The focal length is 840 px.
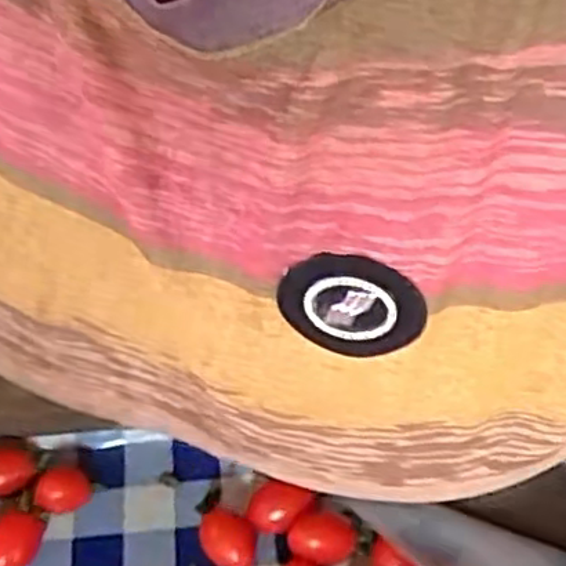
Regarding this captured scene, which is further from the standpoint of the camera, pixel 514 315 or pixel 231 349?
pixel 231 349

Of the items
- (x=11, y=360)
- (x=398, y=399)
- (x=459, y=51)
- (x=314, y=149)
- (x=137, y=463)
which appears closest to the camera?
(x=459, y=51)

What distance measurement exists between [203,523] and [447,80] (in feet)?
0.94

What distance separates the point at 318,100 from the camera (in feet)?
0.62

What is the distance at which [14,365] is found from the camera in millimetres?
276

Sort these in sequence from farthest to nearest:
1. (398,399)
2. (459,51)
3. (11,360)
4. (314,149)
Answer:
(11,360) → (398,399) → (314,149) → (459,51)

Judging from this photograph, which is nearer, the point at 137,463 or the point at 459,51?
the point at 459,51

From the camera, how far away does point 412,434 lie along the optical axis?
0.750 ft

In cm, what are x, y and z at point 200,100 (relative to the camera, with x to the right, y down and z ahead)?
(-2.0, -4.6, 21.4)

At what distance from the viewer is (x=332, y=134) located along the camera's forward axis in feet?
0.64

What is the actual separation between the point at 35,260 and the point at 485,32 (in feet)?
0.45

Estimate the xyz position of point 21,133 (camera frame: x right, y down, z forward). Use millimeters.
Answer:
(-67, -38, 224)

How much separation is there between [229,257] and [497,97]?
81 millimetres

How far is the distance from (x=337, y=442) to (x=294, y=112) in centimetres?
9.5

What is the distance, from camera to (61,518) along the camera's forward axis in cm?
42.0

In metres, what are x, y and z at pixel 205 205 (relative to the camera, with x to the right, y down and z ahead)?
(-0.020, -0.020, 0.217)

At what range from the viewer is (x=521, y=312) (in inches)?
7.81

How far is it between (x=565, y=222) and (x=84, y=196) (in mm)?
124

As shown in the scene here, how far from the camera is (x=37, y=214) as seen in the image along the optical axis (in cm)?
23.4

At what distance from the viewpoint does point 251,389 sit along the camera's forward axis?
0.23 m

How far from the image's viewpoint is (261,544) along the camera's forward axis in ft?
1.35

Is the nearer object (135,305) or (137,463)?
(135,305)

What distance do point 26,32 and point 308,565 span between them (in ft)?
0.90
